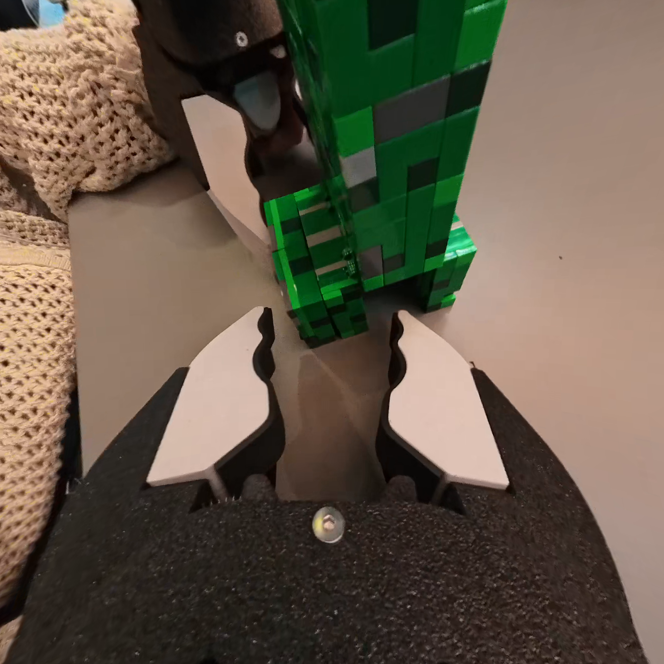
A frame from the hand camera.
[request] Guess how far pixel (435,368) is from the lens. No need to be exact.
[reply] 9 centimetres
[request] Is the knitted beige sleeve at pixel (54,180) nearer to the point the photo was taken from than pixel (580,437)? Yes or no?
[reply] no
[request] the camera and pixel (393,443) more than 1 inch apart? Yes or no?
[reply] yes
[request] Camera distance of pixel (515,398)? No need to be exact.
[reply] 13 centimetres
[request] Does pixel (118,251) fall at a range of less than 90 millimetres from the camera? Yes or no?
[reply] no
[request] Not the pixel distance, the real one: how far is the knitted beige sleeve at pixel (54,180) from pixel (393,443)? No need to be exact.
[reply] 34 centimetres
